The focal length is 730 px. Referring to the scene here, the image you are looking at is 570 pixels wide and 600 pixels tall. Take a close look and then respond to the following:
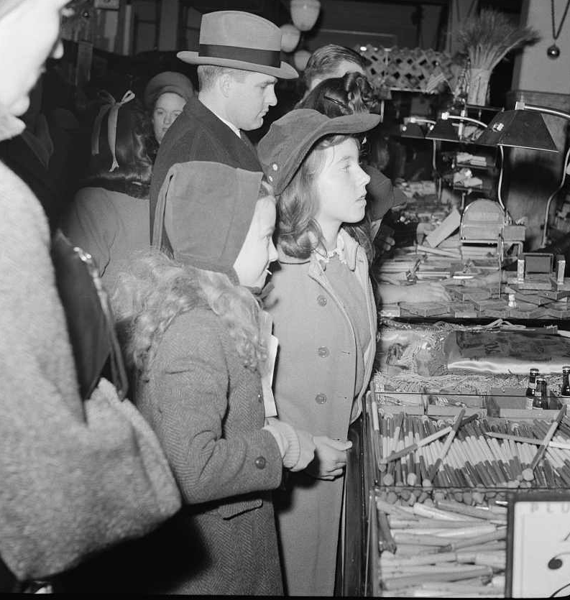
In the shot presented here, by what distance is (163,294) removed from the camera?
174 cm

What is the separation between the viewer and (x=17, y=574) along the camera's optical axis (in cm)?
145

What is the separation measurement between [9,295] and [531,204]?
2728 millimetres

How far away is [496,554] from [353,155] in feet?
3.76

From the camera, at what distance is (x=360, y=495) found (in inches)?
81.3

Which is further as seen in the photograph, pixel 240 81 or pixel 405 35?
pixel 405 35

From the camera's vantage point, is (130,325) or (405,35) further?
(405,35)

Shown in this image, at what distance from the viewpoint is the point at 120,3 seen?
203 centimetres

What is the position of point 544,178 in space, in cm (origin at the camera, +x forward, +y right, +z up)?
(342, 120, 56)

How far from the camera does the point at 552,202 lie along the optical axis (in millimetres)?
3435

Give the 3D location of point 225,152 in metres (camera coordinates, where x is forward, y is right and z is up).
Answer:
(2.01, -0.16, 0.41)

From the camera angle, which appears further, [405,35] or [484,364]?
[405,35]

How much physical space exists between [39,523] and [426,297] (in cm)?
211

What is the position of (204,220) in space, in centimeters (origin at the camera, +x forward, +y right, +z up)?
(180, -20, 19)

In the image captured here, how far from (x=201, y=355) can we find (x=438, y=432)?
2.67ft

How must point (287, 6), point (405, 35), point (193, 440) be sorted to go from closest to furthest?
point (193, 440) → point (287, 6) → point (405, 35)

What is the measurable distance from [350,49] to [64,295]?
191cm

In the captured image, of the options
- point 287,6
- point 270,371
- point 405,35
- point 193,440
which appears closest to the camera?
point 193,440

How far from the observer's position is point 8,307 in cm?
131

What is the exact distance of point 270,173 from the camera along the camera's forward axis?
210cm

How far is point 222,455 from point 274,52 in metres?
1.16

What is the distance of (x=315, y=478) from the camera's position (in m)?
2.16

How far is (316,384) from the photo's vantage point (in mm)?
2137
